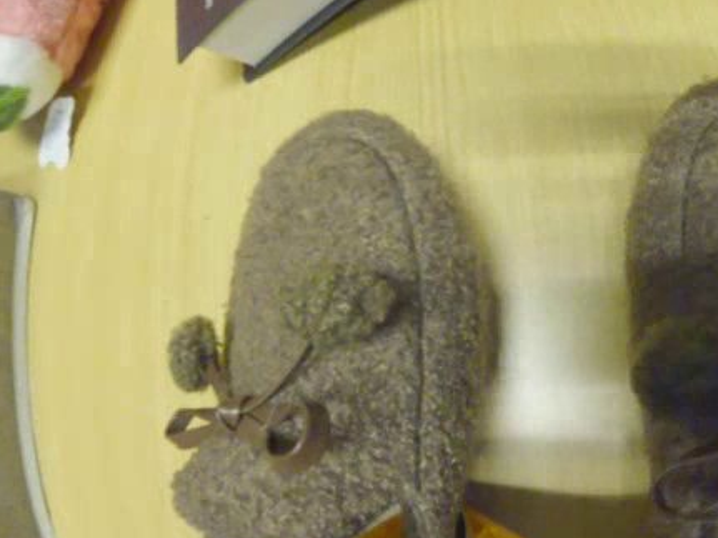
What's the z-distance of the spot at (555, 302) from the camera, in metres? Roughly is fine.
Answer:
0.17 metres
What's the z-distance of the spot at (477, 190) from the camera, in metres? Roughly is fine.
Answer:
0.19 metres
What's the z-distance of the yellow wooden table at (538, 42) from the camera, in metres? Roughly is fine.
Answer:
0.19 metres
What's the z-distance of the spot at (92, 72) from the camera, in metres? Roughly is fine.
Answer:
0.32 metres
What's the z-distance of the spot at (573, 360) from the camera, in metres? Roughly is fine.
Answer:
0.16 metres
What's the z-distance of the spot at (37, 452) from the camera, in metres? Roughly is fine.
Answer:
0.27 metres
